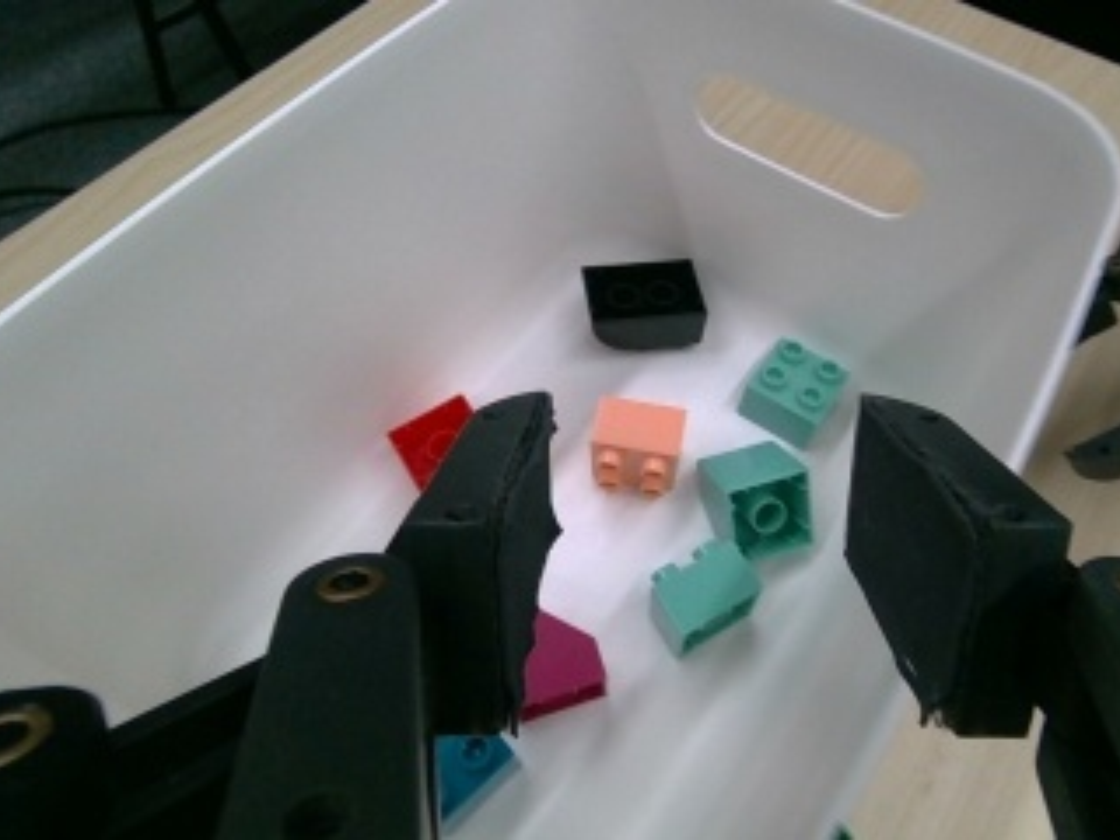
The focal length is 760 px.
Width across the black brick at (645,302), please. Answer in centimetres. 4.6 centimetres
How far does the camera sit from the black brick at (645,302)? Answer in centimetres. 31.0 centimetres
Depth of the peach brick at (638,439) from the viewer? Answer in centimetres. 26.7 centimetres
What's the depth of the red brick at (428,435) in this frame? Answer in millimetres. 279 millimetres
